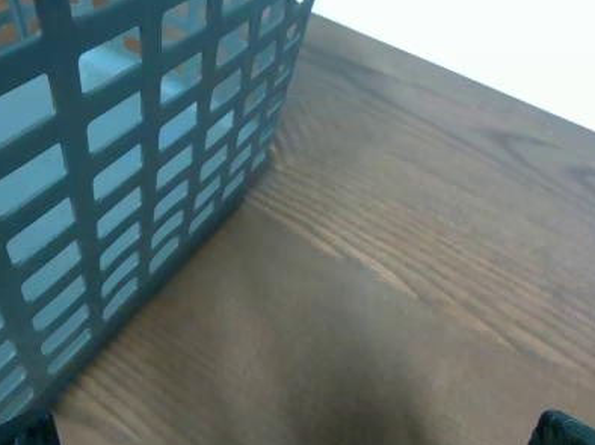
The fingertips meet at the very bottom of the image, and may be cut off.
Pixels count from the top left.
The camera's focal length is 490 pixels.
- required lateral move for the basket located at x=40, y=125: Left
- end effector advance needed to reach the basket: 6.4 cm
